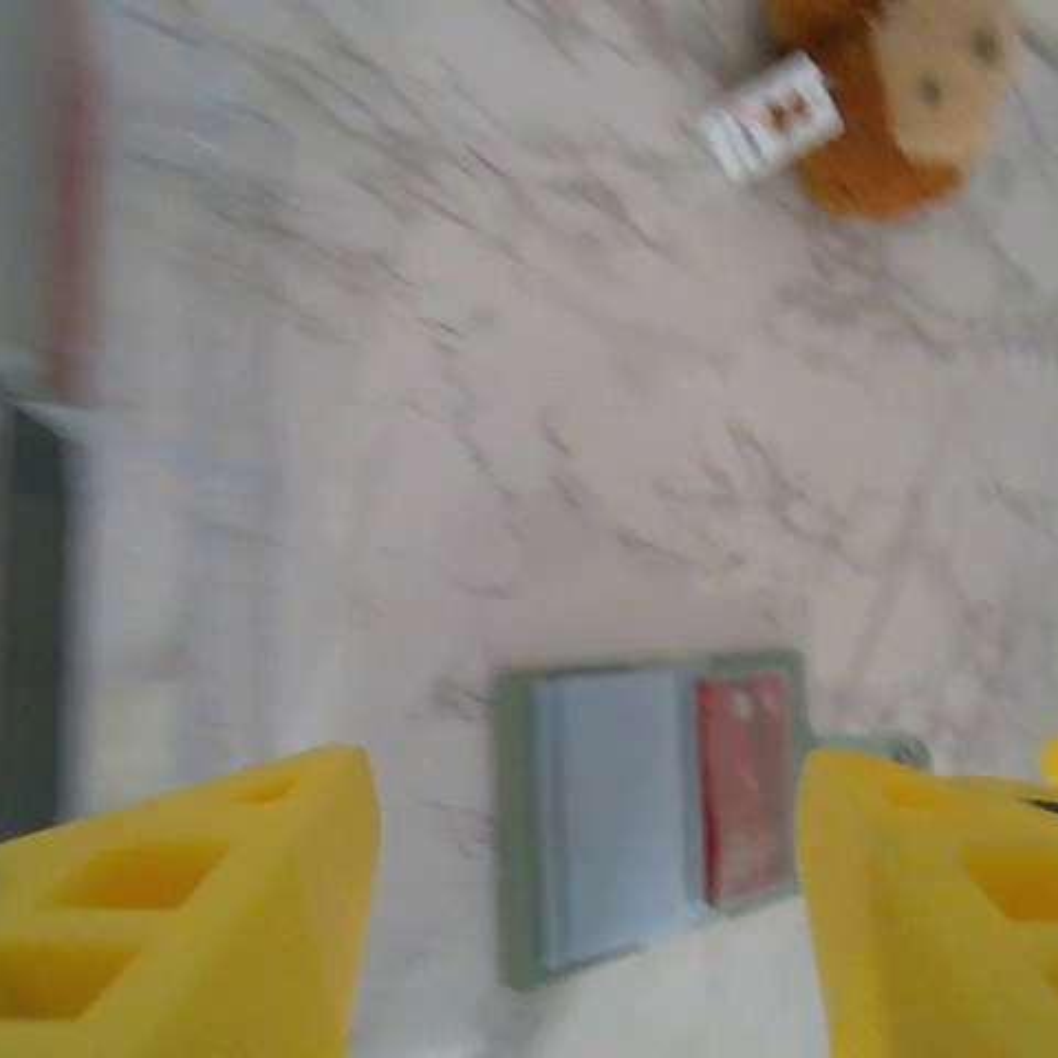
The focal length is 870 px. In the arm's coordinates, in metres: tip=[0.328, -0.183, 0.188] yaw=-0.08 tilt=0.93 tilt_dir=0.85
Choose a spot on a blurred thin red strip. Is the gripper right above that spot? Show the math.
Blurred thin red strip: pixel (71, 221)
Going straight down, the gripper lands at: (179, 720)
Offset right in the image ≈ -0.041 m
Offset up in the image ≈ 0.132 m
Image right, in the arm's axes = (cos(yaw), sin(yaw)) = (cos(-0.08), sin(-0.08)) = (0.997, -0.080)
Image up, in the arm's axes = (-sin(yaw), cos(yaw)) = (0.080, 0.997)
Move = offset right × image right + offset up × image up = -0.041 × (0.997, -0.080) + 0.132 × (0.080, 0.997) = (-0.030, 0.135) m
Goal = tip + move = (0.328, -0.183) + (-0.030, 0.135) = (0.298, -0.048) m
Length of the move = √((-0.030)² + 0.135²) = 0.138 m
Lined up (within 0.02 m)? 0.138 ≥ 0.02, so no
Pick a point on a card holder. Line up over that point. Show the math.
Card holder: pixel (605, 816)
Going straight down, the gripper lands at: (179, 720)
Offset right in the image ≈ 0.139 m
Offset up in the image ≈ -0.035 m
Image right, in the arm's axes = (cos(yaw), sin(yaw)) = (cos(-0.08), sin(-0.08)) = (0.997, -0.080)
Image up, in the arm's axes = (-sin(yaw), cos(yaw)) = (0.080, 0.997)
Move = offset right × image right + offset up × image up = 0.139 × (0.997, -0.080) + (-0.035) × (0.080, 0.997) = (0.136, -0.046) m
Goal = tip + move = (0.328, -0.183) + (0.136, -0.046) = (0.464, -0.229) m
Length of the move = √(0.136² + (-0.046)²) = 0.144 m
Already lined up (within 0.02 m)? 0.144 ≥ 0.02, so no
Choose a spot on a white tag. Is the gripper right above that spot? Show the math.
White tag: pixel (770, 115)
Going straight down, the gripper lands at: (179, 720)
Offset right in the image ≈ 0.217 m
Offset up in the image ≈ 0.263 m
Image right, in the arm's axes = (cos(yaw), sin(yaw)) = (cos(-0.08), sin(-0.08)) = (0.997, -0.080)
Image up, in the arm's axes = (-sin(yaw), cos(yaw)) = (0.080, 0.997)
Move = offset right × image right + offset up × image up = 0.217 × (0.997, -0.080) + 0.263 × (0.080, 0.997) = (0.237, 0.245) m
Goal = tip + move = (0.328, -0.183) + (0.237, 0.245) = (0.565, 0.062) m
Length of the move = √(0.237² + 0.245²) = 0.341 m
Lined up (within 0.02 m)? 0.341 ≥ 0.02, so no
